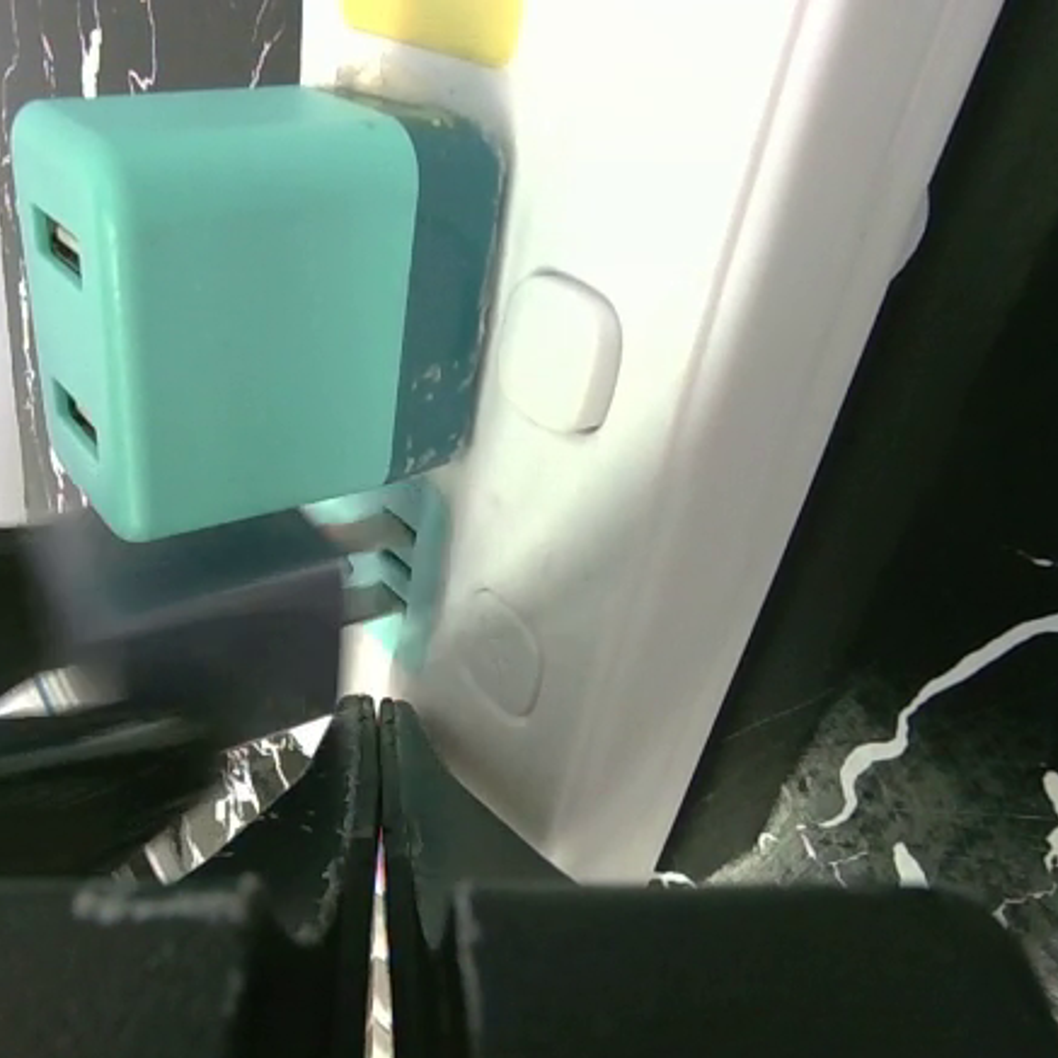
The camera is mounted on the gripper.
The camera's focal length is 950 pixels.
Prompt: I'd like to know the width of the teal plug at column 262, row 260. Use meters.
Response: To fit around the teal plug at column 262, row 260, the fingers should spread 0.047 m.

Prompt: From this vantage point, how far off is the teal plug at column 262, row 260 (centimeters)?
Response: Seen from the camera, the teal plug at column 262, row 260 lies at a depth of 8.6 cm.

